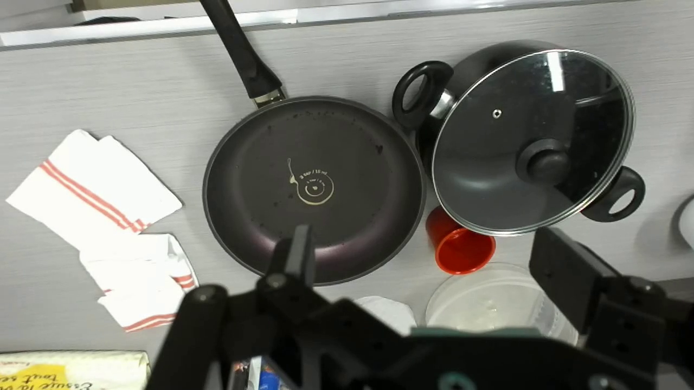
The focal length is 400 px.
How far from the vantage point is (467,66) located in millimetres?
482

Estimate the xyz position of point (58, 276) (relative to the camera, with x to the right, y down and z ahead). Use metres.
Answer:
(-0.490, 0.135, 0.673)

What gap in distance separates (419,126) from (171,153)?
354 millimetres

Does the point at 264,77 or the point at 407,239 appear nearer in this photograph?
the point at 264,77

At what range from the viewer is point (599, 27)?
0.53 m

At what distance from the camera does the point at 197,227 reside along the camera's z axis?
0.64 metres

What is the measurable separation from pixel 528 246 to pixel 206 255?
1.845ft

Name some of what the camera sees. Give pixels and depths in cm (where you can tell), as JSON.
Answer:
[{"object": "black pot", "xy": [531, 141], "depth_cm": 48.6}, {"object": "orange cup", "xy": [465, 251], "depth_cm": 65.8}, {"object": "clear bowl", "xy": [488, 300]}, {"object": "frying pan", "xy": [314, 189], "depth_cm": 62.3}]

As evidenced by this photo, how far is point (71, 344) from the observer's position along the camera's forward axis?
759mm

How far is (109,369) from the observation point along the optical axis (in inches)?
30.18

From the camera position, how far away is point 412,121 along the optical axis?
0.52 meters

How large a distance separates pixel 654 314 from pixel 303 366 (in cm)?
9.1

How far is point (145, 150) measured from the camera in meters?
0.57

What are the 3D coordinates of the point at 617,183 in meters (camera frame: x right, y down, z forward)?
(0.364, -0.017, 0.540)

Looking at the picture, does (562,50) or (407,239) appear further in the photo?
(407,239)

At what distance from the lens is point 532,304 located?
30.97 inches

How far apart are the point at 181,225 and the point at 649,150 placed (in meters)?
0.75

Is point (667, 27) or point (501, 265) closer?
point (667, 27)
